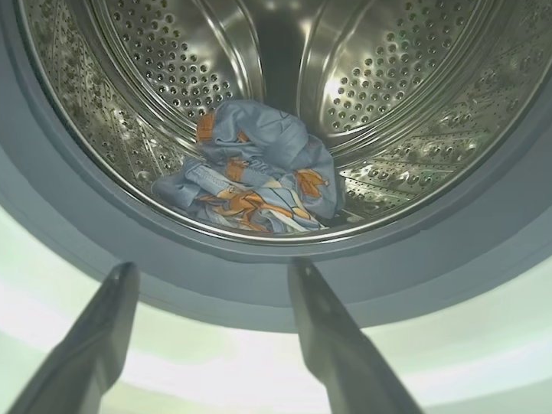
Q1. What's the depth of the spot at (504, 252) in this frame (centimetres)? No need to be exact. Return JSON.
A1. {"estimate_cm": 21}

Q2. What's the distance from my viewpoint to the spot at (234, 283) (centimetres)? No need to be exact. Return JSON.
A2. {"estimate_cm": 26}

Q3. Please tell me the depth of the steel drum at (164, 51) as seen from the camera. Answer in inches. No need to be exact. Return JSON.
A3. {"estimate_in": 19}

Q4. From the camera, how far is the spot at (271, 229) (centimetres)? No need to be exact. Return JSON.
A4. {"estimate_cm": 31}

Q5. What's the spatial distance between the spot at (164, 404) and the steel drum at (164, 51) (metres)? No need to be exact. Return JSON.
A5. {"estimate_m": 0.42}

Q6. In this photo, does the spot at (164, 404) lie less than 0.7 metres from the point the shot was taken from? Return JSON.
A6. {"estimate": true}

